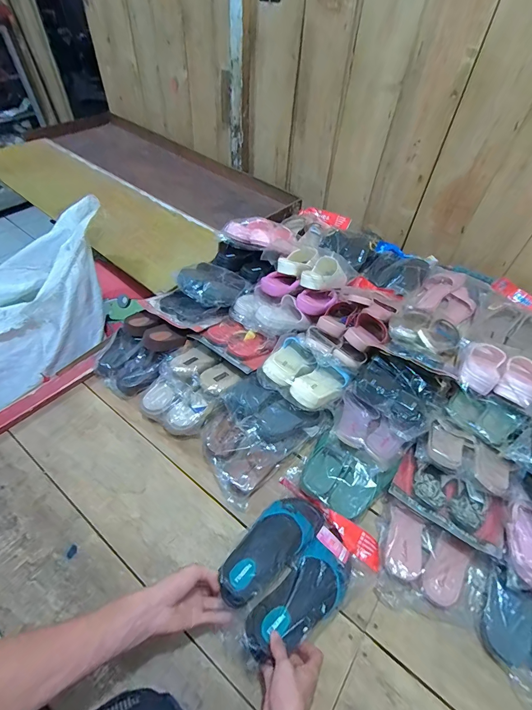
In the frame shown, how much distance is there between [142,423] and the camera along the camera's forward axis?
30.98 inches

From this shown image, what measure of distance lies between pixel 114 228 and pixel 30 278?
1.341ft

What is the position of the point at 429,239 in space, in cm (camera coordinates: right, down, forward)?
(64.1, -45.1, 128.9)

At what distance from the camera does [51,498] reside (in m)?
0.674

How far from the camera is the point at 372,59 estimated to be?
1.096 meters

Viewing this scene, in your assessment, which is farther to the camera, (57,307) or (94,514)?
(57,307)

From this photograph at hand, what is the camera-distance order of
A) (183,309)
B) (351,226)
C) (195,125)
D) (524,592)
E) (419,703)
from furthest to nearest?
(195,125) > (351,226) > (183,309) > (524,592) > (419,703)

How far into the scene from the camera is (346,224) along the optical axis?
135.1 centimetres

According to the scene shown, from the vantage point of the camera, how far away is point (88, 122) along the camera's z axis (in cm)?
207.1

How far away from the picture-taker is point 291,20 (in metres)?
1.179

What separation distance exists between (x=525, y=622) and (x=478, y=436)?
33.1cm

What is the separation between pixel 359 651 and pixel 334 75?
5.376 ft

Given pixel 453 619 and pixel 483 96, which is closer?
pixel 453 619

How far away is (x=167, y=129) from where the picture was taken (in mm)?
1868

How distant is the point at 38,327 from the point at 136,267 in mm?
422

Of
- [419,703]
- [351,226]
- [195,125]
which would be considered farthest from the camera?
[195,125]

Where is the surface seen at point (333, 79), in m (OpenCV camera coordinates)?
(0.244, -0.999, 1.194)

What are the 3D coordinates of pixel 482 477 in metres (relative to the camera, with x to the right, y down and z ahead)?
(0.436, 0.247, 0.661)

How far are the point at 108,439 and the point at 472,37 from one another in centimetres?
143.7

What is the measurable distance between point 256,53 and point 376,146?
2.064ft

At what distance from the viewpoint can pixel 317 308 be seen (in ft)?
3.093

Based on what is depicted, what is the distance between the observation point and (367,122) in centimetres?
120.6

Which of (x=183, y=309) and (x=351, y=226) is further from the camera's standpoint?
(x=351, y=226)
